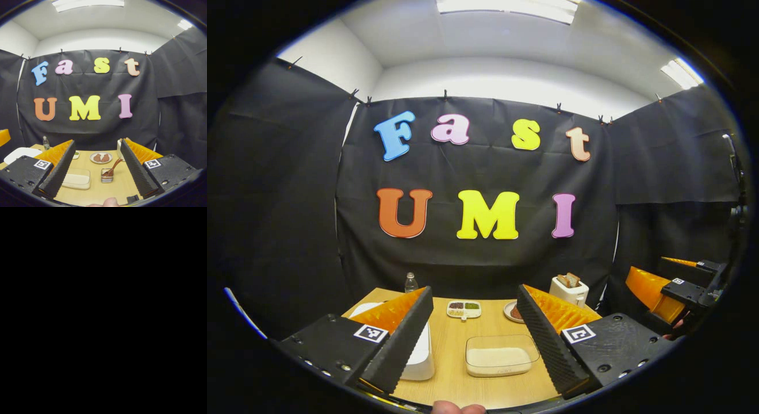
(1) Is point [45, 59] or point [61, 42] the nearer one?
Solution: point [45, 59]
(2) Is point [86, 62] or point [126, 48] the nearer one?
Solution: point [86, 62]
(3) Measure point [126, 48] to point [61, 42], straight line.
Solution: 1.13 metres
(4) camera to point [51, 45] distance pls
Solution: 1.12 metres
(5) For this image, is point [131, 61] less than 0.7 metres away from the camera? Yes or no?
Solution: no
